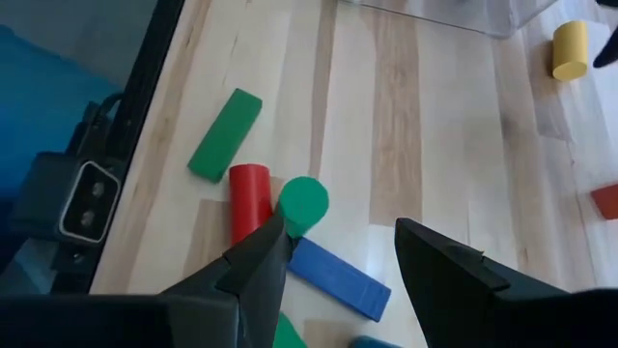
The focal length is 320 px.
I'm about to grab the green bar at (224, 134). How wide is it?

The physical width of the green bar at (224, 134) comes out to 1.0 inches.

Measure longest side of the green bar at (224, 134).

From one end to the other, the green bar at (224, 134) is roughly 3.0 inches.

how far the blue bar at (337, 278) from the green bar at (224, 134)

The distance from the blue bar at (337, 278) to the green bar at (224, 134) is 5.2 inches.

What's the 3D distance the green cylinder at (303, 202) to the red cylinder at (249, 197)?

The green cylinder at (303, 202) and the red cylinder at (249, 197) are 1.8 inches apart.

